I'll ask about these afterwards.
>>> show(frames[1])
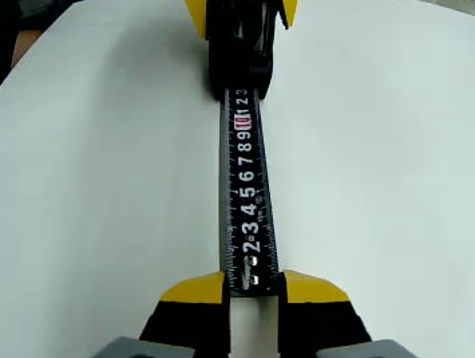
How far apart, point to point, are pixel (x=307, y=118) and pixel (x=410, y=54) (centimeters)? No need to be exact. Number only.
17

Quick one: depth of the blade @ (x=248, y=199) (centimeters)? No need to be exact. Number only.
15

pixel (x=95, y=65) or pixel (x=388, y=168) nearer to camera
pixel (x=388, y=168)

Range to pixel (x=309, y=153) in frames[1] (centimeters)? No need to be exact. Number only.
18

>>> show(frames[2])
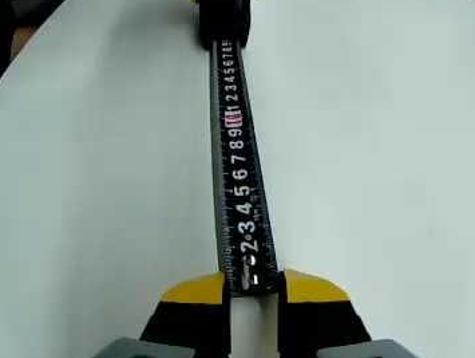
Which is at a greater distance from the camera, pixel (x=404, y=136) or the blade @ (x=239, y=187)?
pixel (x=404, y=136)

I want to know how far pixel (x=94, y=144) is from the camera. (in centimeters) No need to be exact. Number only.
18

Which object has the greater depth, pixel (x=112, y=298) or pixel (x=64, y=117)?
pixel (x=64, y=117)

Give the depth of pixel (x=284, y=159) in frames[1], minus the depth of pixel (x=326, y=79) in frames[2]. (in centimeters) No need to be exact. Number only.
-4

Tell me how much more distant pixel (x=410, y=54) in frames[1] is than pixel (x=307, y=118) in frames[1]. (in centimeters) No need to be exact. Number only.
5

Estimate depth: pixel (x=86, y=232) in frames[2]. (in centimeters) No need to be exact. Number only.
15

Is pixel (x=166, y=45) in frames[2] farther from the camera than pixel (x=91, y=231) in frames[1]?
yes

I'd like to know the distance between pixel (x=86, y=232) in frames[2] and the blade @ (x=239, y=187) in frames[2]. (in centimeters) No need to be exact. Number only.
10

